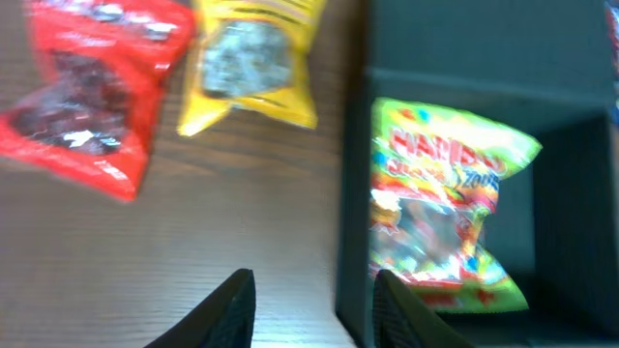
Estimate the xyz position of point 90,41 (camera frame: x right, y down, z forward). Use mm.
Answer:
(-160, -96, 224)

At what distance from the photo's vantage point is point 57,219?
24.8 cm

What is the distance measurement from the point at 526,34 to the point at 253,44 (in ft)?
0.69

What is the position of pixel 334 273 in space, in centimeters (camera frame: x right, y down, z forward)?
(2.0, 8.7, 27.6)

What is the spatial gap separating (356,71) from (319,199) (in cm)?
12.9

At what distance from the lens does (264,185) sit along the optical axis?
0.28 meters

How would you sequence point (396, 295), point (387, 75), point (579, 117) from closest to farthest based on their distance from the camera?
point (396, 295) < point (387, 75) < point (579, 117)

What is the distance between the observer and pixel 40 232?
0.24 meters

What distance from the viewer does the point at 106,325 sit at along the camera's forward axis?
245 millimetres

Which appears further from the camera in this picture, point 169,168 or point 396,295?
point 169,168

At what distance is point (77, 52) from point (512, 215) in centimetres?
39.2

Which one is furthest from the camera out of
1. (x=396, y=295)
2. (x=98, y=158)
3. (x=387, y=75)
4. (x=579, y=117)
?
(x=579, y=117)

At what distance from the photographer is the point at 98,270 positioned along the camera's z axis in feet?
0.82

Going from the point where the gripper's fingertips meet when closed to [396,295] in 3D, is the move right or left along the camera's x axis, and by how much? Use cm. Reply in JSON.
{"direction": "right", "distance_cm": 2.1}

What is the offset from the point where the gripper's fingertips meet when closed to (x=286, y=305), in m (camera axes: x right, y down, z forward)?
(-0.020, 0.078, 0.172)

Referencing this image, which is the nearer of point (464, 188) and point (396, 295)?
point (396, 295)

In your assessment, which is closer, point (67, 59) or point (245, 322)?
point (245, 322)

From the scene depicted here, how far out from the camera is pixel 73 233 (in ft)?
0.82

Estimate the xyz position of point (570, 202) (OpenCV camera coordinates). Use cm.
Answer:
(22.3, 2.4, 26.8)

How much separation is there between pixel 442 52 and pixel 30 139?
0.30 meters

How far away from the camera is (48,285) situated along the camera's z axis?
242 mm

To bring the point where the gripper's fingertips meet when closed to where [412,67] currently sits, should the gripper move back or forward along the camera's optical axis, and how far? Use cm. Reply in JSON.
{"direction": "forward", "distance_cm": 12.5}

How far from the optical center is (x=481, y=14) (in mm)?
235

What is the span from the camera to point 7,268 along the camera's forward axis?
0.24 metres

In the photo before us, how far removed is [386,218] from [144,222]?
202 mm

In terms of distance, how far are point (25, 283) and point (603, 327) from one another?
1.451 feet

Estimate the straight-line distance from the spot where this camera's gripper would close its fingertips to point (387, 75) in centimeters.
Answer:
16.6
